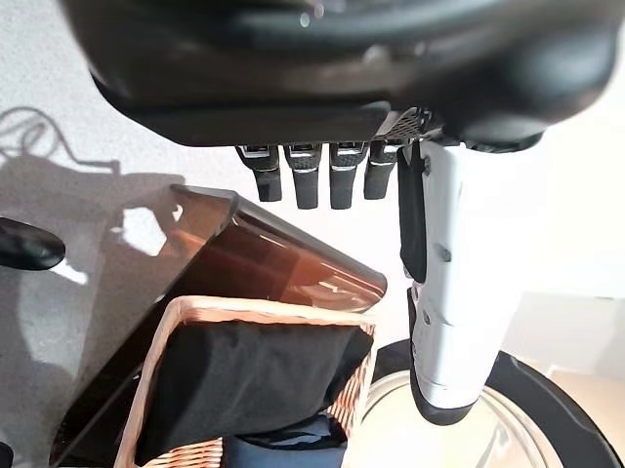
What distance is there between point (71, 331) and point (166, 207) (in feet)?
0.816

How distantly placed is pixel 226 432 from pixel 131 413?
3.61 inches

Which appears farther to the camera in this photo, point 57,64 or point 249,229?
point 57,64

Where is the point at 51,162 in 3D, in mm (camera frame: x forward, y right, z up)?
(469, -409, 103)

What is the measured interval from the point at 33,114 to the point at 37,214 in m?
0.147

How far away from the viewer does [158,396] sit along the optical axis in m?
0.228

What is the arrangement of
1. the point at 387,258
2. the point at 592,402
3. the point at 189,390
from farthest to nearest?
the point at 387,258, the point at 592,402, the point at 189,390

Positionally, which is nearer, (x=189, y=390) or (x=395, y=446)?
(x=189, y=390)

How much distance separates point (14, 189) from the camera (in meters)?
0.445

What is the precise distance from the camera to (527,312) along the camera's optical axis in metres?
1.192

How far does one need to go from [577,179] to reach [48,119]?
4.796 ft

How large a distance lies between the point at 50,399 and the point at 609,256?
5.350ft

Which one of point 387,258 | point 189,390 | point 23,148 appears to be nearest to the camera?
point 189,390

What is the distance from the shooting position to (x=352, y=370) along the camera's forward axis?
0.353 meters

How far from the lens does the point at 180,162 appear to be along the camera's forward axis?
1.924 feet

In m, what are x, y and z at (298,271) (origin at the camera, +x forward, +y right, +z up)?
(0.377, -0.026, -0.051)

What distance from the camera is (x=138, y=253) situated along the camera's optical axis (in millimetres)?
549

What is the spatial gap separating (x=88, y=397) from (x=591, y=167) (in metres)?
1.476

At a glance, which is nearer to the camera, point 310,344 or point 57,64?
point 310,344

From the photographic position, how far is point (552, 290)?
49.66 inches

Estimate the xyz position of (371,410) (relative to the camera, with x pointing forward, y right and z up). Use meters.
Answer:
(0.482, 0.081, -0.283)

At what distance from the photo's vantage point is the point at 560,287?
4.079 ft

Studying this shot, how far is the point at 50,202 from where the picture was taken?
1.547ft
